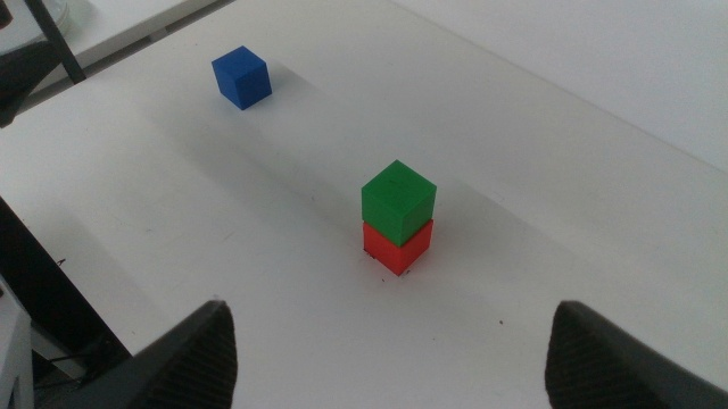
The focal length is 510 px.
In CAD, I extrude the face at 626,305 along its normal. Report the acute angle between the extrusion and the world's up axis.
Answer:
About 0 degrees
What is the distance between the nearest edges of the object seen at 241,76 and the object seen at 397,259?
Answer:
About 257 mm
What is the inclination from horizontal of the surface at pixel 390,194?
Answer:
About 2 degrees
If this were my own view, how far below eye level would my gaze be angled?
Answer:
About 55 degrees
